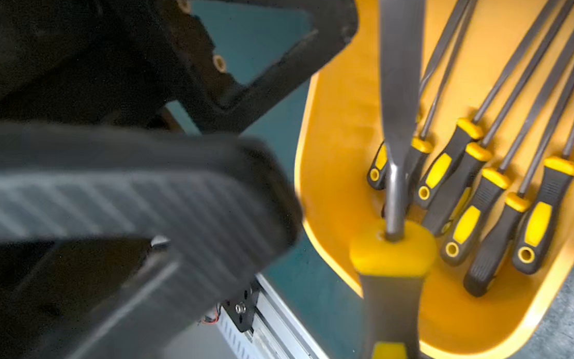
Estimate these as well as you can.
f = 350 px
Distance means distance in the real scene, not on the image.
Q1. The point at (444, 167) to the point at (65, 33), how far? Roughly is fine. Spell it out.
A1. One hundred eighty-two millimetres.

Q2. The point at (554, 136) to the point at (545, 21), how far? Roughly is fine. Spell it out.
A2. Fifty-eight millimetres.

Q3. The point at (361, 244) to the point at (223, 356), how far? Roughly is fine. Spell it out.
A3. Four hundred forty-seven millimetres.

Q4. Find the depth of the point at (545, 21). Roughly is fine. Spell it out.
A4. One hundred sixty-one millimetres.

